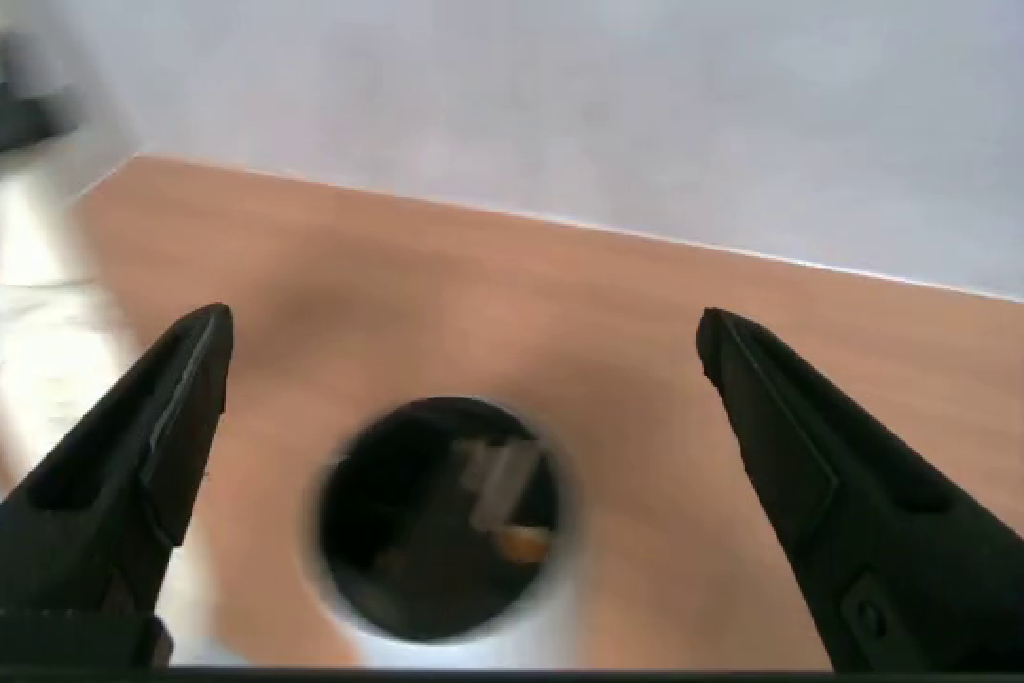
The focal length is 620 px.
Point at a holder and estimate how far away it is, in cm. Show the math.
Location: (435, 513)
Edges: (311, 532), (577, 532)
Size in pixels = 577 - 311 = 266 px
Physical size ~ 13.9 cm
Depth = focal length * physical size / size in pixels = 620 * 13.9 / 266 = 32.4 cm
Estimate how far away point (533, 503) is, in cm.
32.6
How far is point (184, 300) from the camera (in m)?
0.81
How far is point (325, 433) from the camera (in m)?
0.64
